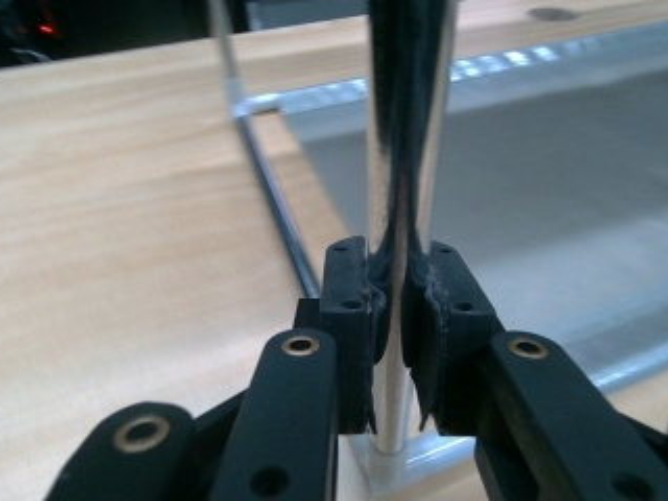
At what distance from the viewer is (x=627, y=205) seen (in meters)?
0.229

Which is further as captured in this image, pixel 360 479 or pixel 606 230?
pixel 606 230

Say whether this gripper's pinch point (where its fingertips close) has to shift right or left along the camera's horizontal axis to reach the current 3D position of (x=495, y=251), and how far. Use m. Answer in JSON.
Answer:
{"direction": "right", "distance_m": 0.063}

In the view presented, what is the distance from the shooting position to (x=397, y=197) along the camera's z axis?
7.8cm

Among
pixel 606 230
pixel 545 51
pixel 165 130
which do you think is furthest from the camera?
pixel 545 51

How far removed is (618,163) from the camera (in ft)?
0.845

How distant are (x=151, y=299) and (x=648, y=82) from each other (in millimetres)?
376

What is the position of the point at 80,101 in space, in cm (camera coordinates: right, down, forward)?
(-19.9, -11.7, 35.9)

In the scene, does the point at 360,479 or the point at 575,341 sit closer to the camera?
the point at 360,479

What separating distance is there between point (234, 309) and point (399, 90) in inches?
5.59

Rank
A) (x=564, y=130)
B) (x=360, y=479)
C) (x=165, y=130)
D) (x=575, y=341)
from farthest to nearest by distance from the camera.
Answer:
(x=165, y=130) → (x=564, y=130) → (x=575, y=341) → (x=360, y=479)

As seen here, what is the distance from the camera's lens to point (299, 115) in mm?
320

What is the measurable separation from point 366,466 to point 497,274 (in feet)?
0.358

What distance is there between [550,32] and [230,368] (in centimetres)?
43.2

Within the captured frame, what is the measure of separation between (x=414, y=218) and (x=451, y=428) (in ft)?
0.125

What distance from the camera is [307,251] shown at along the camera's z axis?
8.44 inches

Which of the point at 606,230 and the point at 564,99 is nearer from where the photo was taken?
the point at 606,230

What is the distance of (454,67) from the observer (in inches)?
14.59

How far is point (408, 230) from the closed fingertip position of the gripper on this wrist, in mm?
34

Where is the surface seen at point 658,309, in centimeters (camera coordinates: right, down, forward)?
(13.2, 2.4, 17.9)

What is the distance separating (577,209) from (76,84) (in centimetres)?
39.2

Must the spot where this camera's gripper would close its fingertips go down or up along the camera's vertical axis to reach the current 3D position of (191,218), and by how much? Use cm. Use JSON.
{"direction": "up", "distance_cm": 2.5}

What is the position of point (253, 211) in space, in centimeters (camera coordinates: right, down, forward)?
(-4.2, -2.0, 24.1)

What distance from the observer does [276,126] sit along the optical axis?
31.0 centimetres

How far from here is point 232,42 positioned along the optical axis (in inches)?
17.35

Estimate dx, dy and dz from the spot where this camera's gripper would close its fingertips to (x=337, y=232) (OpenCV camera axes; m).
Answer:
(-0.011, -0.016, 0.111)

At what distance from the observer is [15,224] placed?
24.4 centimetres
